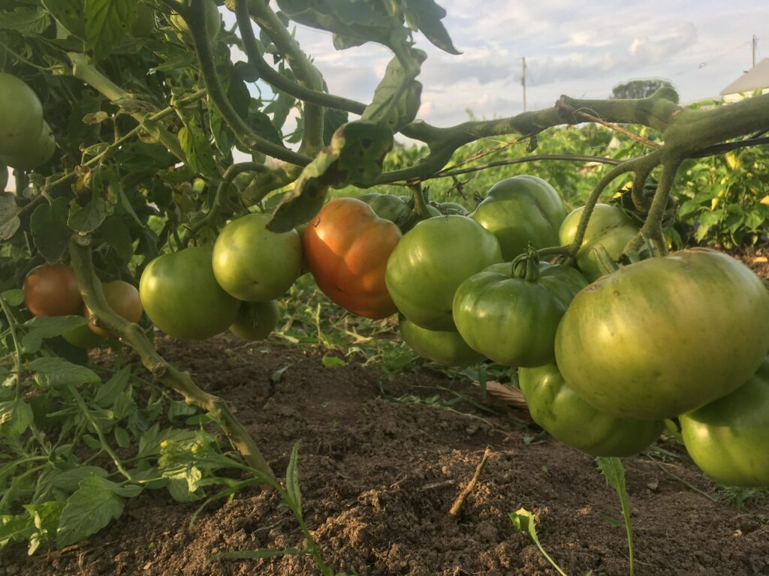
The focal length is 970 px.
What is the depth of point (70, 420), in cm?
101.4
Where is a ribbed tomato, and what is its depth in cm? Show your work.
Position in the image: (351, 256)
Endpoints: (333, 199), (372, 318)
Size in the image = sqrt((372 - 333)^2 + (318 - 199)^2) = 125 px
Actual size: about 8.2 cm
Distance = focal length * actual size / size in the image = 970 * 8.2 / 125 = 63.6 cm
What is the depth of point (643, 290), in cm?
46.7
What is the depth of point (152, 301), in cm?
69.3
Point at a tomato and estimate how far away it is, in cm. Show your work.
Position in the image: (581, 418)
Endpoints: (518, 382), (644, 448)
Size in the image = sqrt((644 - 518)^2 + (448 - 382)^2) = 142 px
Actual size: about 7.8 cm
Distance = focal length * actual size / size in the image = 970 * 7.8 / 142 = 53.3 cm
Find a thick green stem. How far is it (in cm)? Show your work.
Position in the image: (155, 359)
Endpoints: (69, 242), (272, 477)
Size in the image = sqrt((272 - 69)^2 + (477 - 242)^2) = 311 px
Actual size: about 27.8 cm
Distance = focal length * actual size / size in the image = 970 * 27.8 / 311 = 86.7 cm
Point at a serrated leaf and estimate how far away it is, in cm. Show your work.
Position in the image: (333, 170)
Endpoints: (269, 229), (384, 126)
Size in the image = sqrt((384 - 269)^2 + (229 - 126)^2) = 154 px
Actual size: about 8.0 cm
Distance = focal length * actual size / size in the image = 970 * 8.0 / 154 = 50.4 cm
